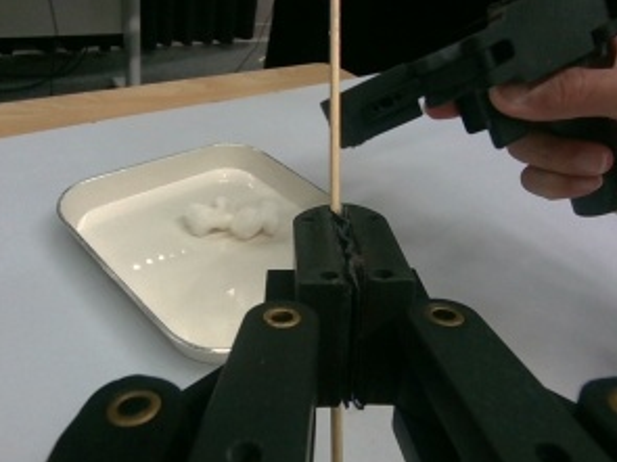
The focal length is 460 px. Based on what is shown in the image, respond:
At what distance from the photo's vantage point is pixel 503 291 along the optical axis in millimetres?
297

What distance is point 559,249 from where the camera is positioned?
351mm

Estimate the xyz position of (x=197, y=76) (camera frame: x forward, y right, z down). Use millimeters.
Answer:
(1996, -493, -688)

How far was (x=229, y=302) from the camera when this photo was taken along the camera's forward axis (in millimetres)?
239

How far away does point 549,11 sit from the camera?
0.580ft

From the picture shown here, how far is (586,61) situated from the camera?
7.70 inches

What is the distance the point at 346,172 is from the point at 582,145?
188 millimetres

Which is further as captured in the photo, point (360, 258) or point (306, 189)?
point (306, 189)

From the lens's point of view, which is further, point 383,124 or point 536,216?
point 536,216

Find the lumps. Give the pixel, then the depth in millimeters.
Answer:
[233, 220], 282 millimeters

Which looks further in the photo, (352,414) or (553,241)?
(553,241)

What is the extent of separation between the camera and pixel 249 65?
2229 millimetres

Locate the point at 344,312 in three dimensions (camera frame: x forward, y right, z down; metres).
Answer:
(0.078, 0.006, 0.014)

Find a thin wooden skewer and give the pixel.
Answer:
(333,105)

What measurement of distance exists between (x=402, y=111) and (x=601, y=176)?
0.359 ft

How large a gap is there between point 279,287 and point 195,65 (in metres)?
2.199

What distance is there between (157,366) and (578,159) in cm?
21.9

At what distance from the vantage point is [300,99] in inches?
18.95

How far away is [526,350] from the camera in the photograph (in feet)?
0.854

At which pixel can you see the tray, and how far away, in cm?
(116,185), 27.9 cm
